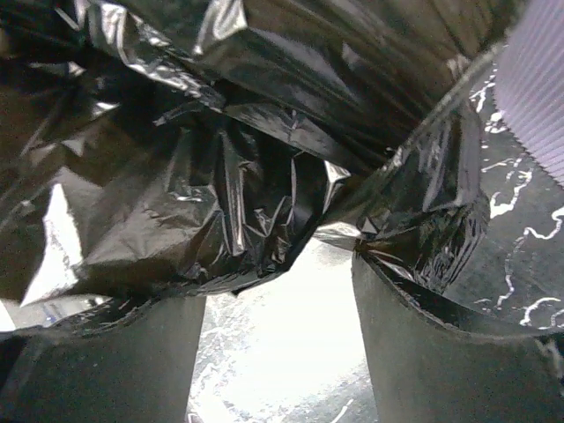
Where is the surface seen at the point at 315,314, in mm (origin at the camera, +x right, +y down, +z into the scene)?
(29, 98, 341)

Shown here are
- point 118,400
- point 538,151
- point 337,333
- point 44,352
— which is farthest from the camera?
point 337,333

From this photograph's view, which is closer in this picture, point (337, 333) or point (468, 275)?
point (468, 275)

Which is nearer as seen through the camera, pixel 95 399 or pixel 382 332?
pixel 95 399

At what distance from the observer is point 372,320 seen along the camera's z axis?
116mm

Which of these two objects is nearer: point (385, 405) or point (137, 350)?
point (137, 350)

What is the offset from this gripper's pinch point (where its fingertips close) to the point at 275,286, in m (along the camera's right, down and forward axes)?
(-0.009, 0.054, 0.206)

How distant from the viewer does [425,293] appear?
0.312 feet

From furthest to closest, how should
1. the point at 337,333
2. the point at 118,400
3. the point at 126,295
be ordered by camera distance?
the point at 337,333 → the point at 126,295 → the point at 118,400

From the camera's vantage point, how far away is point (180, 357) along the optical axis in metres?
0.107

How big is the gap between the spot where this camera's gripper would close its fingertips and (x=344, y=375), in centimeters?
23.2

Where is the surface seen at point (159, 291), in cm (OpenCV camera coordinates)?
(-3.5, 2.1, 9.6)

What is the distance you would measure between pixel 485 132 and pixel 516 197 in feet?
0.207

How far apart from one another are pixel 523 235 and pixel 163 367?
309 millimetres

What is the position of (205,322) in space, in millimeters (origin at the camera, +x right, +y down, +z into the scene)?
(-87, 117, 378)

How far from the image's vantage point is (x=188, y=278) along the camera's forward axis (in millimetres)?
104

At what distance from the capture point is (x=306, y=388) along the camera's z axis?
0.340 m

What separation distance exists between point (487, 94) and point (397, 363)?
30.0 centimetres

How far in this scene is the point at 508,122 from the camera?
29.1 cm

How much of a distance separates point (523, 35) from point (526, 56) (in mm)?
13

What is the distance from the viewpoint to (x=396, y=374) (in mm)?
92

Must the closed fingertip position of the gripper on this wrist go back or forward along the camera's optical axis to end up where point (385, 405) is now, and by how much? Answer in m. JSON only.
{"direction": "back", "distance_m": 0.046}

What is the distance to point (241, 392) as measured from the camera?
36.0 centimetres

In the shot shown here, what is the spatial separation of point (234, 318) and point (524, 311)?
0.269m

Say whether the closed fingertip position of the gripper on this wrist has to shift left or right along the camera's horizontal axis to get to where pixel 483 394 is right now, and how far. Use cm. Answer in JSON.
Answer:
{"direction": "right", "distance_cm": 3.5}

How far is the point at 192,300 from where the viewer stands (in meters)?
0.122

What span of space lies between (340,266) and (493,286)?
0.133 meters
